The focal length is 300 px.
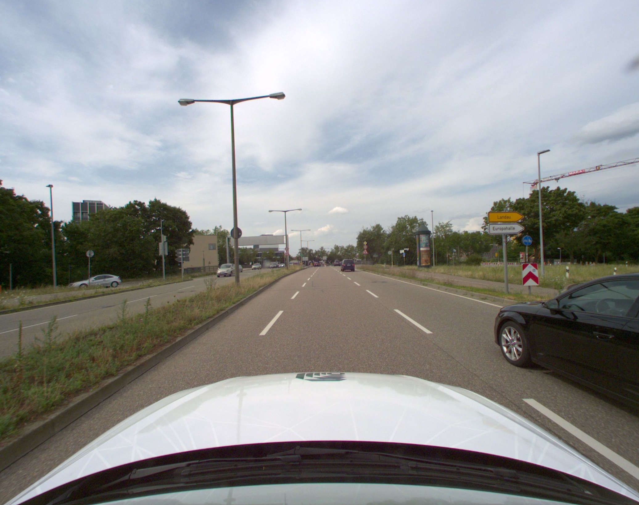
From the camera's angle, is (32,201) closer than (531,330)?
No

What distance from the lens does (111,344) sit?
15.1 ft

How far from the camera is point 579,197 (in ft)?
163

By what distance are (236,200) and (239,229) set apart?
1.49m

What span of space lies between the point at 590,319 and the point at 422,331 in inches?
132

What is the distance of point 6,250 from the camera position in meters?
34.1

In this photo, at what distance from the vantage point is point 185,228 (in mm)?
49527

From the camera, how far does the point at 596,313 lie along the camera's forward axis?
301cm

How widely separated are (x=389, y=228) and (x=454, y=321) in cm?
7196

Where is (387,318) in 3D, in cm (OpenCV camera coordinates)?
(175, 170, 772)

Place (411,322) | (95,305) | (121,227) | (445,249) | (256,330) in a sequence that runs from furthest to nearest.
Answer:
1. (445,249)
2. (121,227)
3. (95,305)
4. (411,322)
5. (256,330)

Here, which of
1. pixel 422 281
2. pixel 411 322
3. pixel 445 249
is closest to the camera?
pixel 411 322

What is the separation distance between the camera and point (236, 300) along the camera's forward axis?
1034 cm

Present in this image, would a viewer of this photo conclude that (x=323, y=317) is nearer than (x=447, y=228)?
Yes

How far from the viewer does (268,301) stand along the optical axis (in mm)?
11494

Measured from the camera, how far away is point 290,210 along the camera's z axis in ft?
165

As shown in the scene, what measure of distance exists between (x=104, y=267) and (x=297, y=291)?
35.1 meters

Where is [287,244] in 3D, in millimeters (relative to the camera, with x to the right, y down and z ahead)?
(-6456, -1568, 60551)

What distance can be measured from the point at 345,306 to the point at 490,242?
53776 millimetres

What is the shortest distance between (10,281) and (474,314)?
166ft

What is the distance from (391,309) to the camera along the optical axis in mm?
9060

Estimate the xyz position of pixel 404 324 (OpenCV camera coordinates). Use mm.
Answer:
(1960, 1650, 6933)

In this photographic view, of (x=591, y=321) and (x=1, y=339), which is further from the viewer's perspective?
(x=1, y=339)
